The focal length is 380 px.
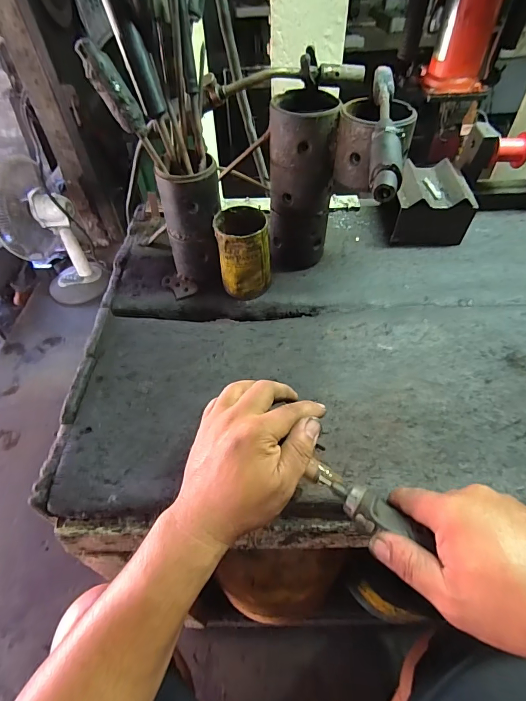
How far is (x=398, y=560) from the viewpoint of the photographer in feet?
0.923

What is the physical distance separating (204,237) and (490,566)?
0.476 meters

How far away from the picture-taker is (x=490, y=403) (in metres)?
0.468

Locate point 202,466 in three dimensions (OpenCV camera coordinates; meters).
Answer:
(-0.053, 0.100, 0.333)

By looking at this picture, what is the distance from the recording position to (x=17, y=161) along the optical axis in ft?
5.265

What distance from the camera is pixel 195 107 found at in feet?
1.542

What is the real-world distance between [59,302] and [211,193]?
1.716 metres

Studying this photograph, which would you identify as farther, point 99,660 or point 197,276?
point 197,276

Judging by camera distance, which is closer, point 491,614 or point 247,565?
point 491,614

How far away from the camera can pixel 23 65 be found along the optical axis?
1483 mm

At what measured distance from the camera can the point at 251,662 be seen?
37.41 inches

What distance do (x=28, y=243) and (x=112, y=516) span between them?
6.705 ft

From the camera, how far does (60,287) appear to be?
1891 mm

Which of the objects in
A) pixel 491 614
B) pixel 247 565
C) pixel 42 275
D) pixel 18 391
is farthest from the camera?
pixel 42 275

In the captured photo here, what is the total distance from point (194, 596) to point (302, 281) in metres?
0.444

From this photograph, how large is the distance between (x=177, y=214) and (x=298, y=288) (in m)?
0.211

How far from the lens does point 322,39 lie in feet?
2.118

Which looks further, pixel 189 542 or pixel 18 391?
pixel 18 391

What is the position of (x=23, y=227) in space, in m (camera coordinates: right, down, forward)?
(-1.092, -0.563, 1.719)

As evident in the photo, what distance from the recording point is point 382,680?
0.981 m

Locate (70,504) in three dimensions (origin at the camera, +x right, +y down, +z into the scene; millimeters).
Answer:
(-201, 160, 403)

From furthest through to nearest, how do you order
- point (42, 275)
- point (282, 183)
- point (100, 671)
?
point (42, 275), point (282, 183), point (100, 671)

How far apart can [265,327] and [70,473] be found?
11.82 inches
